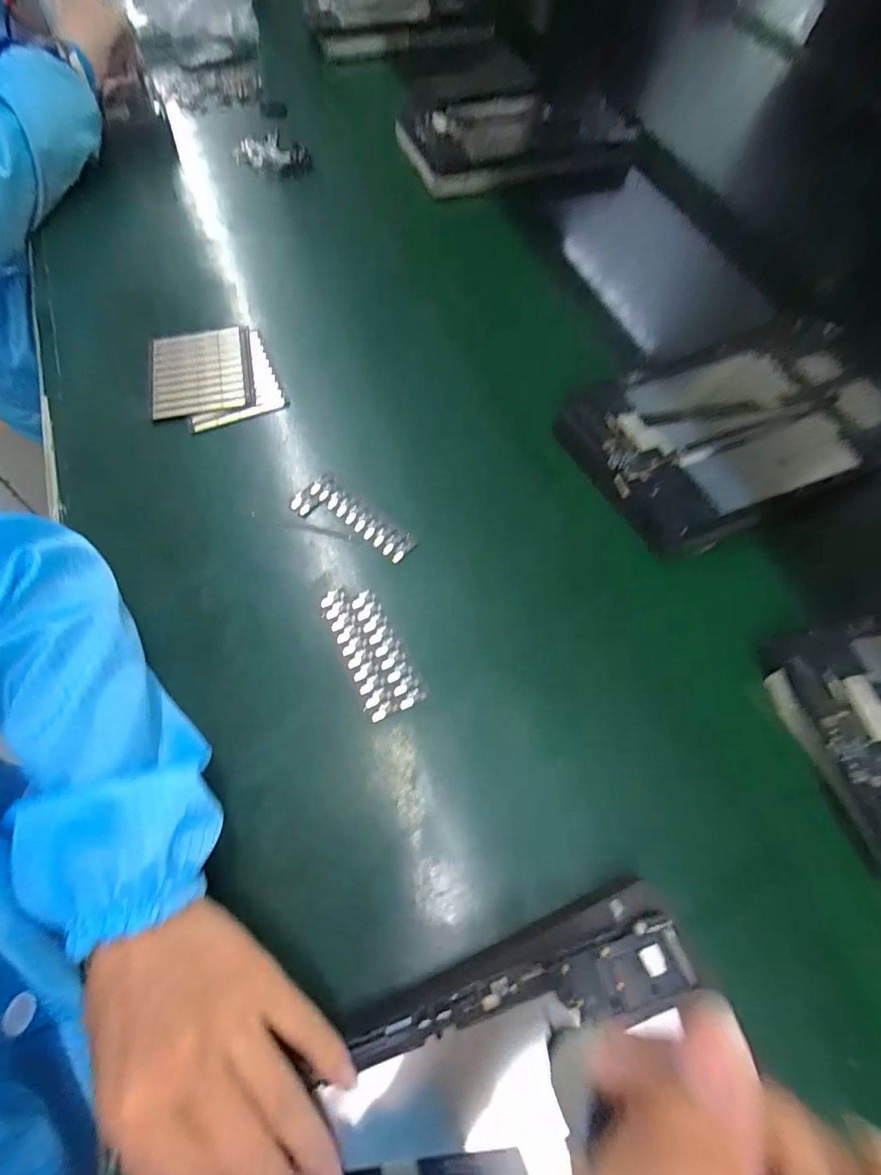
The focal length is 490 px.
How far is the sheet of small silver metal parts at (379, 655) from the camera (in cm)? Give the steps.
Edge pixels: (340, 586), (396, 715)
Physical span: about 9.6 cm
Span in the image = sqrt((396 - 340)^2 + (715 - 586)^2) = 141 px
Distance = focal length * physical span / span in the image = 490 * 9.6 / 141 = 33.4 cm
